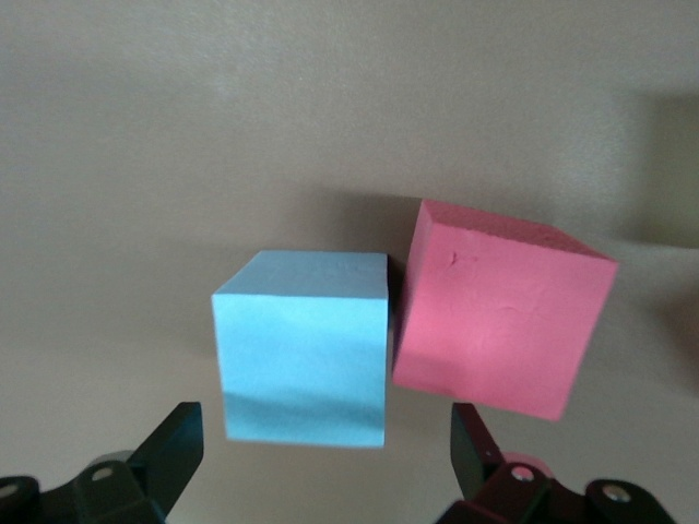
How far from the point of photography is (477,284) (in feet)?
0.454

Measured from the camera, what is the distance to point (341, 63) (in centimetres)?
17.6

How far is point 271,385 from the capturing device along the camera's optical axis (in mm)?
153

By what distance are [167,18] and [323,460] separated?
0.227m

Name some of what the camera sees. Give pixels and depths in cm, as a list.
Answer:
- light blue block (305, 347): 14.8 cm

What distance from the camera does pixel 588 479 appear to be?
226 mm

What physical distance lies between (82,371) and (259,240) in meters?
0.127

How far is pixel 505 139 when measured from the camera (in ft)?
0.590

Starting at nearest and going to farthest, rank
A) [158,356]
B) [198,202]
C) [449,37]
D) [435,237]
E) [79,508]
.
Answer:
[79,508]
[435,237]
[449,37]
[198,202]
[158,356]

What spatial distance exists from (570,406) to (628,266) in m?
0.076

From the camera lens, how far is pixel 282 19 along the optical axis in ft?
0.565

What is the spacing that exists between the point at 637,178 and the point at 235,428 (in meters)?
0.195

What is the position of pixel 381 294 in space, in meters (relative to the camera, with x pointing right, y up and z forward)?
(0.010, -0.010, 0.148)

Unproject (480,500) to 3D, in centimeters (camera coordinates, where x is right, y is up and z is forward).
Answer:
(2.8, -5.1, 9.2)

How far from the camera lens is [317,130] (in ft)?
0.604

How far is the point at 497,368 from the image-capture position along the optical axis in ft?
0.485

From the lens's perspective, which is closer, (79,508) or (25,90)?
(79,508)

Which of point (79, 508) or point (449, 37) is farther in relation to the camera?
point (449, 37)
